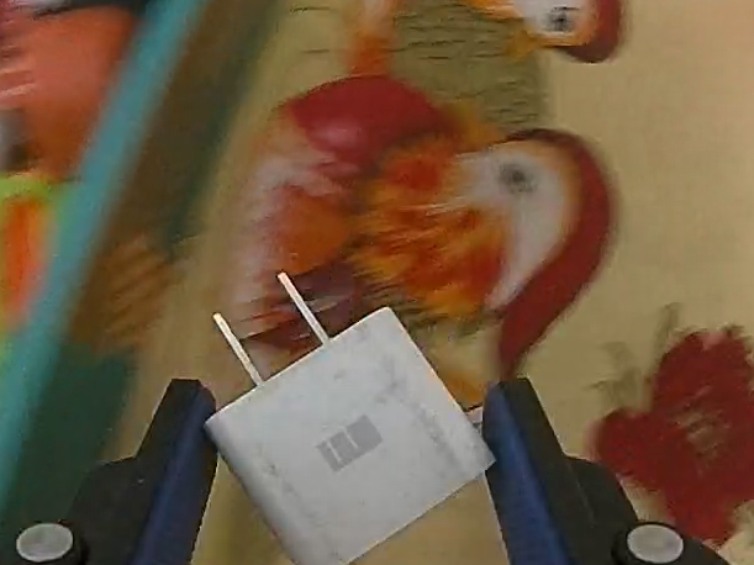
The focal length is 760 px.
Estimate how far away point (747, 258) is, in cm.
20.7
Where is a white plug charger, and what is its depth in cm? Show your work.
Pixel: (349, 461)
Opposite edges: (235, 471), (418, 349)
Apparent size = √((418 - 235)² + (471 - 349)²) = 220 px
Real size ≈ 3.3 cm
Distance = focal length × real size / apparent size = 760 × 3.3 / 220 = 11.4 cm
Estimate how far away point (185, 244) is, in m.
0.24
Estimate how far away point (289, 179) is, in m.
0.25
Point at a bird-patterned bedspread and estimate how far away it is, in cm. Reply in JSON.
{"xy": [454, 165], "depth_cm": 23.8}
